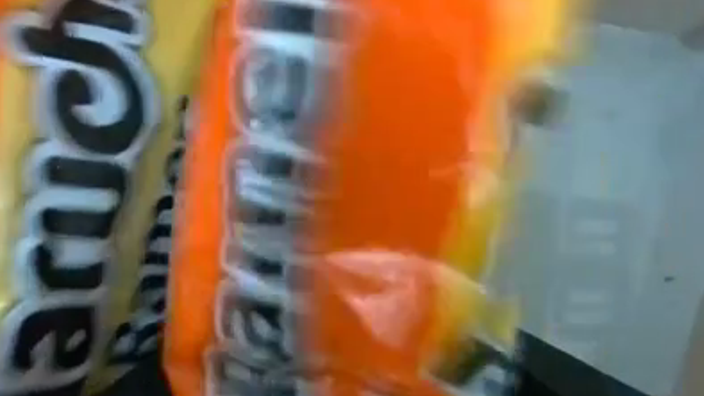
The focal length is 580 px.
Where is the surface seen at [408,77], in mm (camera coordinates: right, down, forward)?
(6, -12, 61)

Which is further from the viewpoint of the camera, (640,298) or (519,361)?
(640,298)

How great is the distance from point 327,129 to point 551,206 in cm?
10.3

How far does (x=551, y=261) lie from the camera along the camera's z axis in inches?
5.92

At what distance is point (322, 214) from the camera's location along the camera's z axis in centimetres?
6.1

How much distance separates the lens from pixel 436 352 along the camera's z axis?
0.061 meters

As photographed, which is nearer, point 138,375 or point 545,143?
point 138,375

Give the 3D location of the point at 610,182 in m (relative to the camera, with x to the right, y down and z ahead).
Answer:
(0.062, -0.003, 0.148)

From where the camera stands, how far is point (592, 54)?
0.147 meters

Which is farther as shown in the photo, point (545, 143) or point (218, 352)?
point (545, 143)

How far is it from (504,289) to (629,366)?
0.119 ft

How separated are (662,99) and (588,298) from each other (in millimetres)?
51

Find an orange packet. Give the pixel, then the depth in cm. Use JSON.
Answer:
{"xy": [338, 216], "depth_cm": 6.1}

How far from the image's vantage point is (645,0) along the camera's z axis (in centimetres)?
14.5

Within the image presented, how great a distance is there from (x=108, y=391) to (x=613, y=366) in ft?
0.423

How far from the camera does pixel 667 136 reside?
0.481 ft

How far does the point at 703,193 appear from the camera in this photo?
0.483 ft

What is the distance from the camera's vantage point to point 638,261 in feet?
0.489
